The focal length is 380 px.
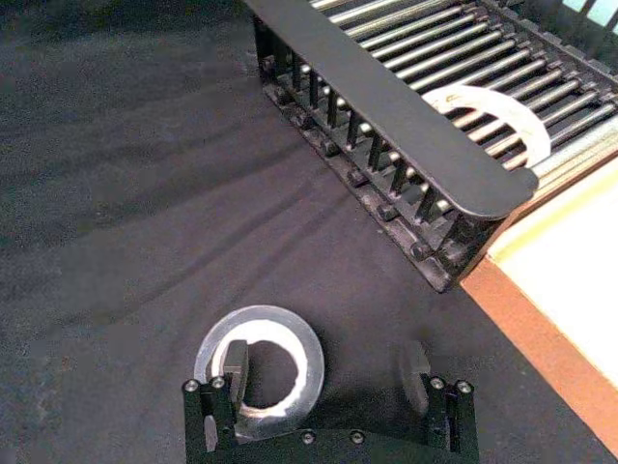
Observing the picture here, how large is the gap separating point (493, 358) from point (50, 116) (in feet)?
1.158

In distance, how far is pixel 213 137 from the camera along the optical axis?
11.09 inches

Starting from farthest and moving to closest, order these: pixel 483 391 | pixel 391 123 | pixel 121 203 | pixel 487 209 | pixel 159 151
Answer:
1. pixel 159 151
2. pixel 121 203
3. pixel 483 391
4. pixel 391 123
5. pixel 487 209

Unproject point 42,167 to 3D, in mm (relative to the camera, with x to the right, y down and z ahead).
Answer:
(-191, -50, 268)

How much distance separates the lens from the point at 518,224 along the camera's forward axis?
19.3 cm

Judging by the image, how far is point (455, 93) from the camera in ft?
0.909

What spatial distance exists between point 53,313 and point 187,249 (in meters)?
0.080

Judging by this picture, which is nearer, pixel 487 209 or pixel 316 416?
pixel 487 209

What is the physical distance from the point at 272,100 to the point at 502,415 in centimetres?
25.6

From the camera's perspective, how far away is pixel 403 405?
0.185 m

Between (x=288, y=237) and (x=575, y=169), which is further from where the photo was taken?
(x=288, y=237)

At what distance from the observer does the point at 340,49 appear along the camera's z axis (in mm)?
194

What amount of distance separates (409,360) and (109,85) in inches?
12.41

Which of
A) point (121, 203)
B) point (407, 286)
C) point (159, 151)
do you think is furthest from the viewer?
point (159, 151)

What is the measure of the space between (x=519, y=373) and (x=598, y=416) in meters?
0.034

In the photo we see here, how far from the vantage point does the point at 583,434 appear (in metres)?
0.178

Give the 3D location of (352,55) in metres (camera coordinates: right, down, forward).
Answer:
(0.021, -0.092, 0.192)

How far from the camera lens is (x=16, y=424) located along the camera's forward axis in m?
0.182

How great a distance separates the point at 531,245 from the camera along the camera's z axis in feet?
0.754

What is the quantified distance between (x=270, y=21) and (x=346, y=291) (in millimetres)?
157

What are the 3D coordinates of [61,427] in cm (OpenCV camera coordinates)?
(-12.0, 9.1, 18.1)

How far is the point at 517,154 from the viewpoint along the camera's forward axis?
0.869ft

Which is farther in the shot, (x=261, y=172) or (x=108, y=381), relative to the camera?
(x=261, y=172)
